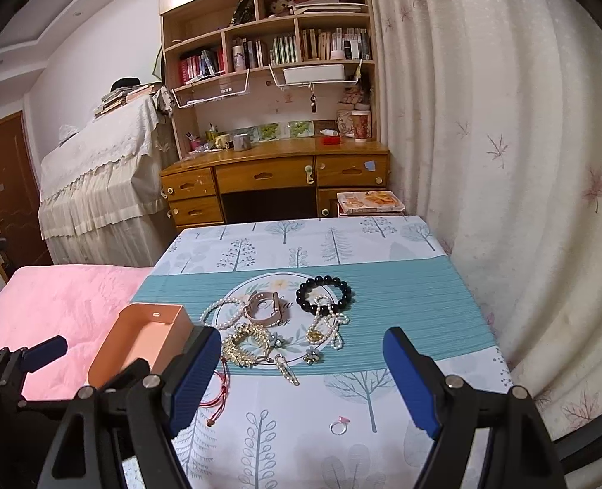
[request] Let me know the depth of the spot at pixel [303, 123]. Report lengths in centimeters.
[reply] 151.2 cm
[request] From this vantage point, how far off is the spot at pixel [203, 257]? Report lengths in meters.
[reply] 0.552 m
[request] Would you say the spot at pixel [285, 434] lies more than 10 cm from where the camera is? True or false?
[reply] true
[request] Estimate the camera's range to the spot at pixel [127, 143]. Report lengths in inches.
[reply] 44.8 in
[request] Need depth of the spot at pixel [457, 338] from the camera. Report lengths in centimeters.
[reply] 30.1 cm
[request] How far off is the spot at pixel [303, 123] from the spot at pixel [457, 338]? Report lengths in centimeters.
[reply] 153.7 cm
